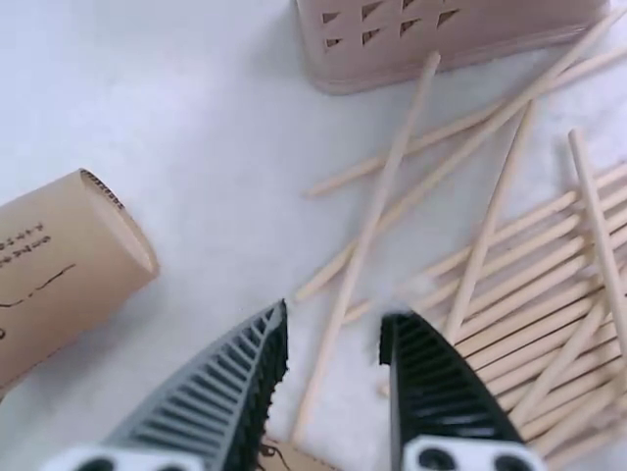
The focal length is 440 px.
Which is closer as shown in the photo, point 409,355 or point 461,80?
point 409,355

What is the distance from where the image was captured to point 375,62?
0.628 ft

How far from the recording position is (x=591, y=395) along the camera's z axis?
17.0 centimetres

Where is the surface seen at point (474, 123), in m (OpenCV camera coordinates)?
(0.073, -0.046, 0.192)

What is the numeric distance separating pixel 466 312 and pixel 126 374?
0.143m

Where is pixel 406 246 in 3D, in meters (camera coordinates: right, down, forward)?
(0.043, 0.007, 0.187)

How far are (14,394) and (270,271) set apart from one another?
0.123 metres

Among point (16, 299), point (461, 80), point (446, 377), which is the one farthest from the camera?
point (461, 80)

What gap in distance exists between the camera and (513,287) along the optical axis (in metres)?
0.178

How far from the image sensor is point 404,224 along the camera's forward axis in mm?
189

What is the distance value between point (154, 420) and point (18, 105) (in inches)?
7.79

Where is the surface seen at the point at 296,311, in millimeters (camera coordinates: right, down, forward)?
(-3, 34, 187)

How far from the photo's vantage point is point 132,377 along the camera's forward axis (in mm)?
189

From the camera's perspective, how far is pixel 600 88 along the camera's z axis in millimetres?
189

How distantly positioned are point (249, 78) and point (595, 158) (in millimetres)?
153

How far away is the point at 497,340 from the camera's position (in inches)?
6.93

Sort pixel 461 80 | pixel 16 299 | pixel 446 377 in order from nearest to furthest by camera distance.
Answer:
pixel 446 377 < pixel 16 299 < pixel 461 80

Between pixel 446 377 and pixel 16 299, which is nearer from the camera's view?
pixel 446 377

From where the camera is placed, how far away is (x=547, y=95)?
0.629ft

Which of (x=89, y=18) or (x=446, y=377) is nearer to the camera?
(x=446, y=377)

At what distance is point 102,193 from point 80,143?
4.8 centimetres

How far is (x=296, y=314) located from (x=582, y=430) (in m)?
0.117

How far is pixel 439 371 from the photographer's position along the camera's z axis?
0.330ft
